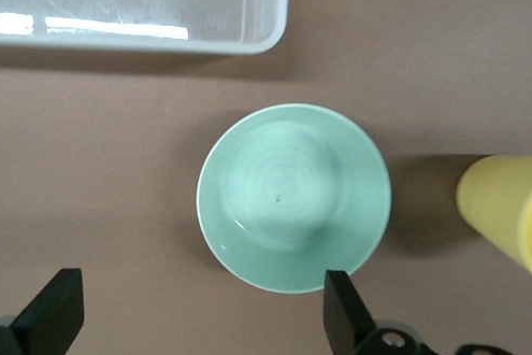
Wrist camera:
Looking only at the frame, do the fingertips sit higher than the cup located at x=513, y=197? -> no
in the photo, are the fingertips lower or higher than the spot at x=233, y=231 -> lower
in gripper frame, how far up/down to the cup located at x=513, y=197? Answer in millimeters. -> 22mm up
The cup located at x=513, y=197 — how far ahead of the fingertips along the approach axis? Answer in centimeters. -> about 7.3cm
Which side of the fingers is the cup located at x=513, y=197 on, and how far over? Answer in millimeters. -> 172mm right
